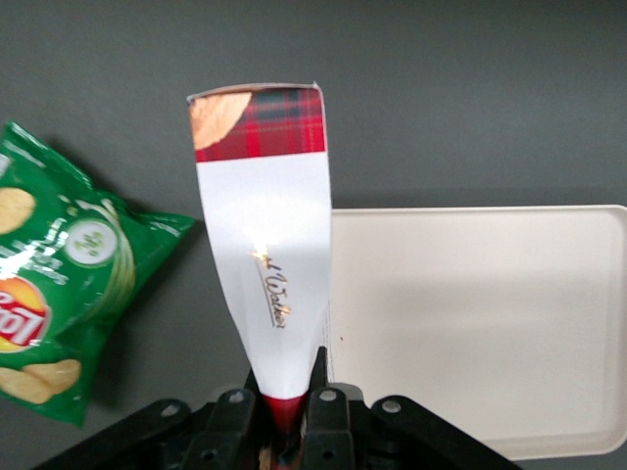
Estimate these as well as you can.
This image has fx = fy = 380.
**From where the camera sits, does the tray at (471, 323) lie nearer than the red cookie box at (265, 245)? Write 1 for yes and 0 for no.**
0

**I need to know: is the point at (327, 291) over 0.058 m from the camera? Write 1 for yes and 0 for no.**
1

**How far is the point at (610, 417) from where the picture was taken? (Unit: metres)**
0.433

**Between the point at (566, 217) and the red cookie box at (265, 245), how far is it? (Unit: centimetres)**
40.5

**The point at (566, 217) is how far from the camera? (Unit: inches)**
16.0

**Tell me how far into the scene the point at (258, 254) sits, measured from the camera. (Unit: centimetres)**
12.1

